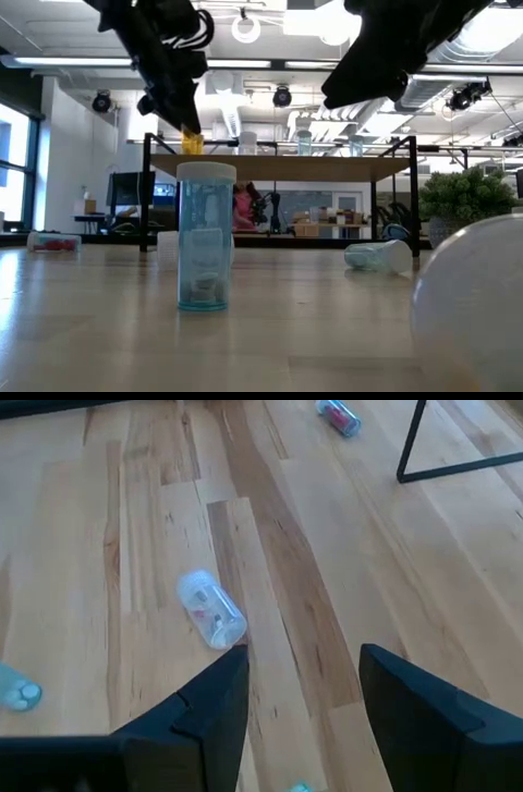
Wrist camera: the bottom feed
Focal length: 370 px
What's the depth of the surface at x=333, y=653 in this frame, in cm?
28.5 cm
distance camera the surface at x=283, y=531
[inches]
14.0 in
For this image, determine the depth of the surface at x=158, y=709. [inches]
2.7 in
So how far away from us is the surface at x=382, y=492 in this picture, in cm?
37.6 cm
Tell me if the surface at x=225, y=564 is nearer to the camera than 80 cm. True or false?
true
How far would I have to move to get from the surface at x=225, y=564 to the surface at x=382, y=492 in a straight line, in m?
0.180 m
